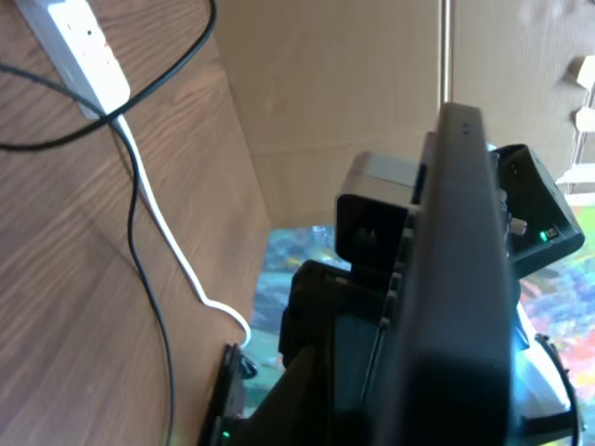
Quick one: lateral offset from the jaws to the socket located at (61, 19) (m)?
left 0.252 metres

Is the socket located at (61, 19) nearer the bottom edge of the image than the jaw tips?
no

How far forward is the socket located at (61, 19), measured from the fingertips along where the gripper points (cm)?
30.9 centimetres

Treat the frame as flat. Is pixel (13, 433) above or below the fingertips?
below

